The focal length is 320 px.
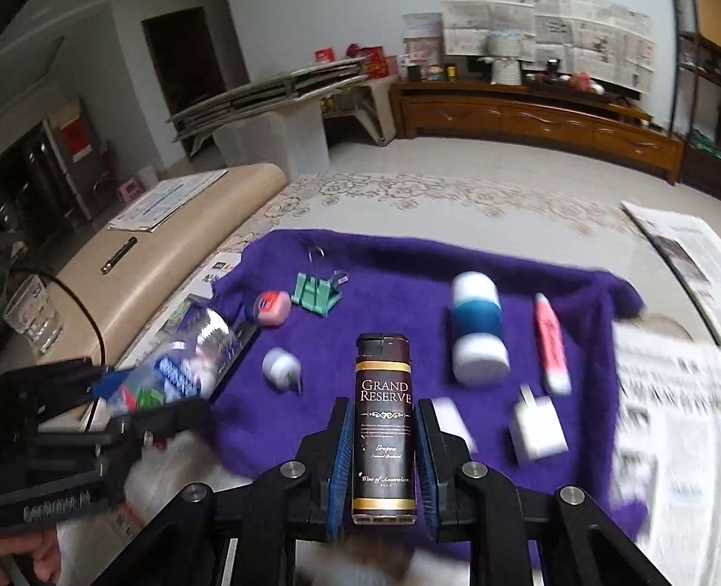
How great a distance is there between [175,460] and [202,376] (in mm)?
125

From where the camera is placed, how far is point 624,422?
155mm

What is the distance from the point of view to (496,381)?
0.20 m

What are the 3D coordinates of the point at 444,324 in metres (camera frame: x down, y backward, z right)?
(0.024, -0.246, 0.065)

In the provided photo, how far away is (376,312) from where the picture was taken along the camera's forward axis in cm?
27.0

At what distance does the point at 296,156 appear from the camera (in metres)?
1.46

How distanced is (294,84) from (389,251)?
113.0cm

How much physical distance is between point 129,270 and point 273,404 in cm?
31.8

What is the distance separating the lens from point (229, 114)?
1.23 meters

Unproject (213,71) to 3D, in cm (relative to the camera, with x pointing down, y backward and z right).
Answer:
(-285.6, -309.7, -189.3)

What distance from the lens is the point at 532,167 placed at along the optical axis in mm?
1394

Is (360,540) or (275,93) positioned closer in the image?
(360,540)

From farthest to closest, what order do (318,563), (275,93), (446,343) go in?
1. (275,93)
2. (446,343)
3. (318,563)

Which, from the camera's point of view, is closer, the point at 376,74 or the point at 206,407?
the point at 206,407

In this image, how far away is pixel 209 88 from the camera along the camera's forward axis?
3.27m

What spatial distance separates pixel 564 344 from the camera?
207mm

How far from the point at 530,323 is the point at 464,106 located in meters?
1.87

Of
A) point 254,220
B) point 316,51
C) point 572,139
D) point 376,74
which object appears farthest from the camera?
point 316,51

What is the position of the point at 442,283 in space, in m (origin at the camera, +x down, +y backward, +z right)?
(-0.009, -0.279, 0.072)

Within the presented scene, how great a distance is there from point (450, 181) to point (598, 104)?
65.50 inches

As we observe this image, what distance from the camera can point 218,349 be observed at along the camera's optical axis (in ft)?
0.52

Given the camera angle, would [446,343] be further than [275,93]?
No

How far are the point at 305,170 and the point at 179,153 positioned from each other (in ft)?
8.27
